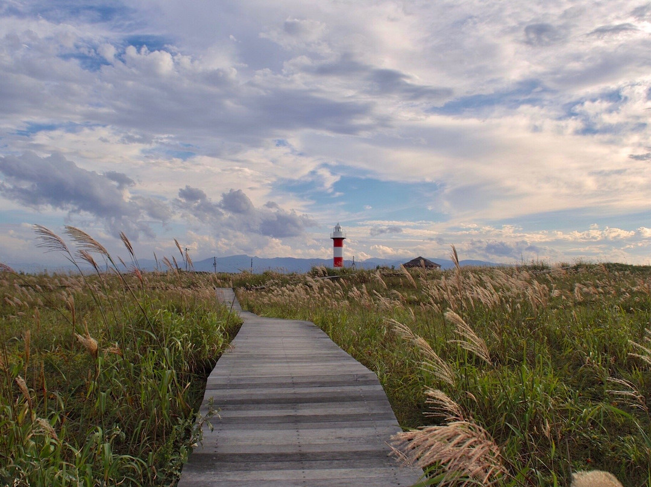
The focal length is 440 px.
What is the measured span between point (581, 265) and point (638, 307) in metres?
15.1

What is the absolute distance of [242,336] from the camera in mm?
7738

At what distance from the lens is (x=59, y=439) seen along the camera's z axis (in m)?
3.45

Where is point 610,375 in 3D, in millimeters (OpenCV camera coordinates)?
(3555, 1652, 5547)

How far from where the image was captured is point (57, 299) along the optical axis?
1170 cm

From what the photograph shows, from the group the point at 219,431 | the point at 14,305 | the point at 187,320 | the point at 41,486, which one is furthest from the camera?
the point at 14,305

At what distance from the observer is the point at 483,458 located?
2127mm

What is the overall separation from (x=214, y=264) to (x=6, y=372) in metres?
36.7

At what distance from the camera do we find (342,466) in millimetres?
3582

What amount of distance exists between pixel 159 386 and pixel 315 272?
20.7m

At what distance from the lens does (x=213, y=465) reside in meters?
3.64

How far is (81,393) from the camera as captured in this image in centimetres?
496

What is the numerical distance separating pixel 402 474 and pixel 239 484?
1.26 metres

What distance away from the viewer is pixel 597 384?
550 cm

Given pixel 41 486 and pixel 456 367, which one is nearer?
pixel 41 486

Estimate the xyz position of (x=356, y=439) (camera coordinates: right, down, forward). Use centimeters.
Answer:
(28, 174, 396)

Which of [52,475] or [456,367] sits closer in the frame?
[52,475]

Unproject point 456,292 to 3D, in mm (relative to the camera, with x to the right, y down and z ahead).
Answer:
(1970, 742, 6707)

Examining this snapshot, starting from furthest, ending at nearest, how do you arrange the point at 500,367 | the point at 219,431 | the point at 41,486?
the point at 500,367, the point at 219,431, the point at 41,486

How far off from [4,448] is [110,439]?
0.75 m

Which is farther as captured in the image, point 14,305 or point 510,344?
point 14,305

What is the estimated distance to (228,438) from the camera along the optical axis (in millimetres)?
3971

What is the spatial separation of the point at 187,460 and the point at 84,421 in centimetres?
143
